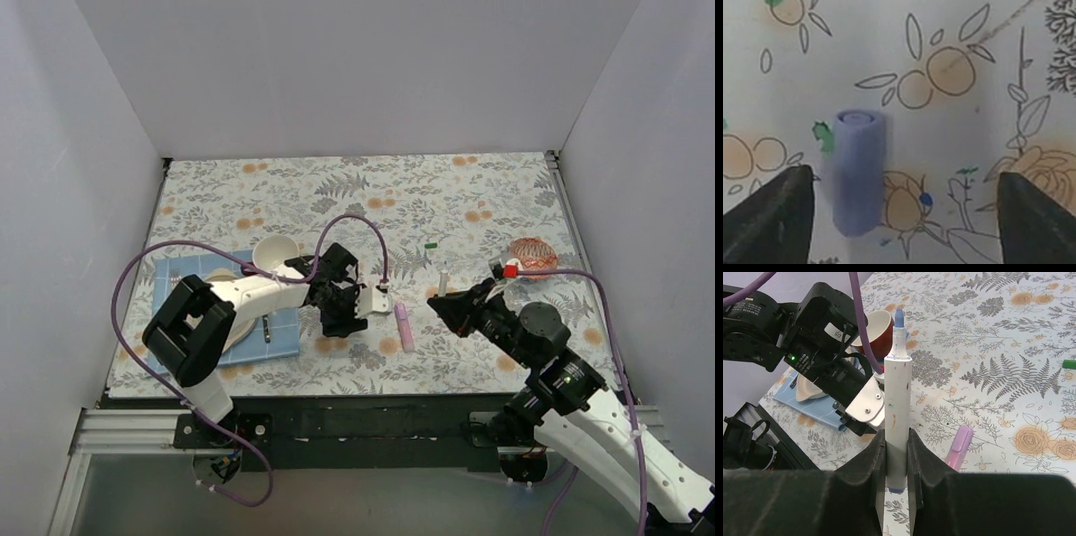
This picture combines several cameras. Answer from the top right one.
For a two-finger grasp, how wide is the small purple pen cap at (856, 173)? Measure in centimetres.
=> ~1.5 cm
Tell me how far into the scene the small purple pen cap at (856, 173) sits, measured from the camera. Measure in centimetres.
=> ~15.8 cm
